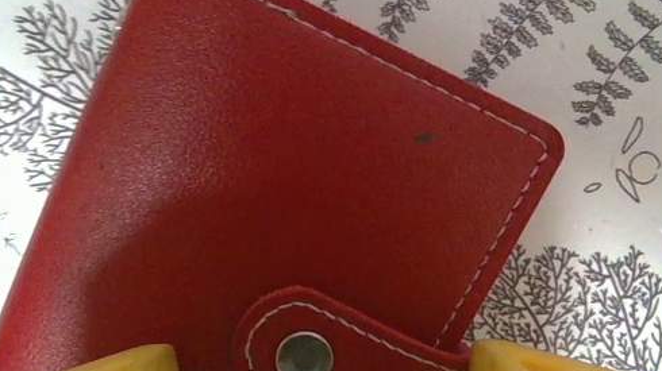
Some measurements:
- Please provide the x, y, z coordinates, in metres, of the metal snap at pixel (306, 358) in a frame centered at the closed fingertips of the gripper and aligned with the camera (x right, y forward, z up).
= -0.003, -0.007, 0.004
